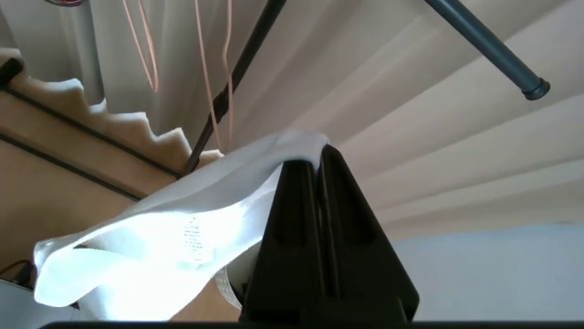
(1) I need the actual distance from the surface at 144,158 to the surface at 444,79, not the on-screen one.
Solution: 1148 mm
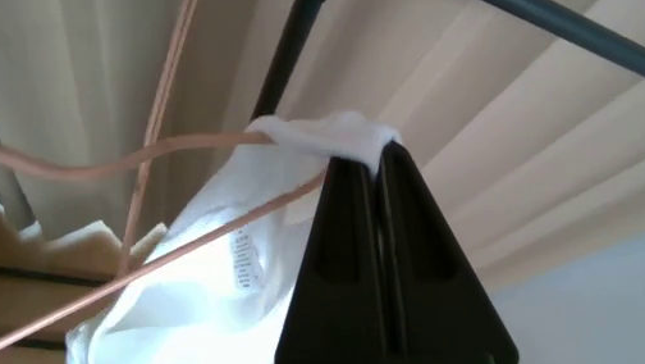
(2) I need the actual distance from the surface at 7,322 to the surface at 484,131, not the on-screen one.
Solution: 1218 mm
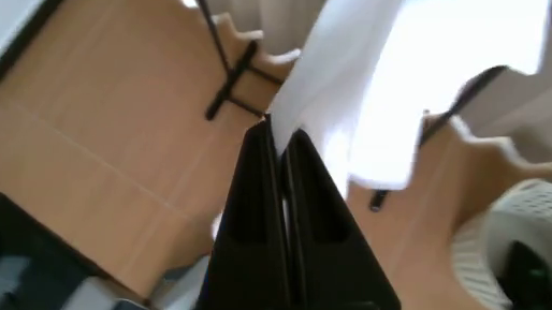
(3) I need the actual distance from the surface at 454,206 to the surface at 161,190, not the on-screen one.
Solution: 1119 mm
